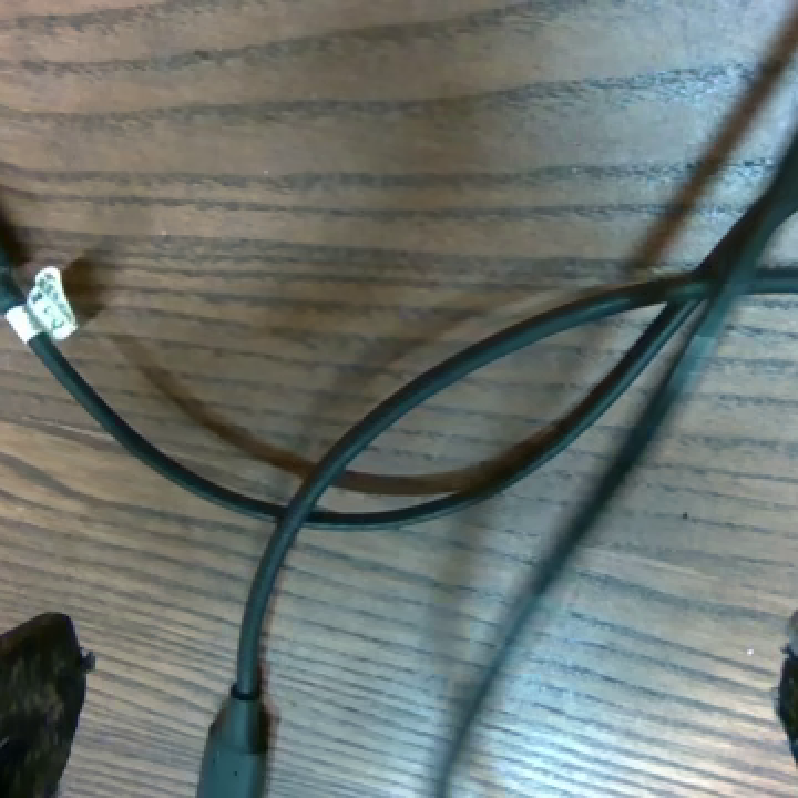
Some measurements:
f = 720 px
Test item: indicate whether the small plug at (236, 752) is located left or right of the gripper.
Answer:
Left
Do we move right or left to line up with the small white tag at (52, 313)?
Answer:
Left
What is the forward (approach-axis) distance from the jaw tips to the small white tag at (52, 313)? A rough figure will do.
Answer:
5 cm
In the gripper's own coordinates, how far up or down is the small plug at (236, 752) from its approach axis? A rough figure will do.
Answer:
7 cm down
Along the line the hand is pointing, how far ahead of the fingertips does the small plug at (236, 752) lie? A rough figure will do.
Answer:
4 cm
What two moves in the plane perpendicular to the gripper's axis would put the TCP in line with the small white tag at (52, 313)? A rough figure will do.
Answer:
7 cm to the left, 3 cm up
